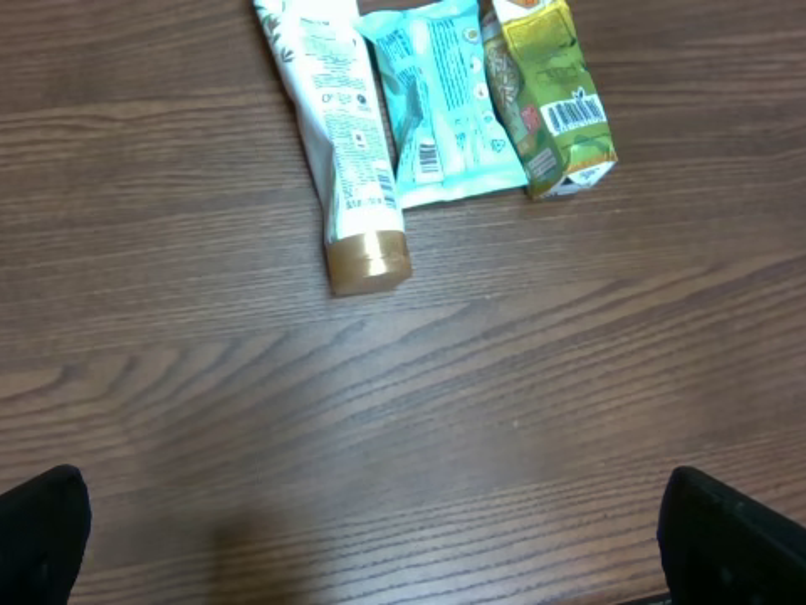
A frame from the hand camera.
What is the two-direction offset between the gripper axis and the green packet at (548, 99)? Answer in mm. Right by 107 mm and up by 39 mm.
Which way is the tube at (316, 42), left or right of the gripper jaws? Left.
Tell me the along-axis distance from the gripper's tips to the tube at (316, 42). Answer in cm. 29.5 cm.
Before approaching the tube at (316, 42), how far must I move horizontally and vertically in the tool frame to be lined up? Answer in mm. Left by 29 mm and up by 69 mm.
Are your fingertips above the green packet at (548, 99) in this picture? No.
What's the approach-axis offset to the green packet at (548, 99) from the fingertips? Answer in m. 0.268 m.
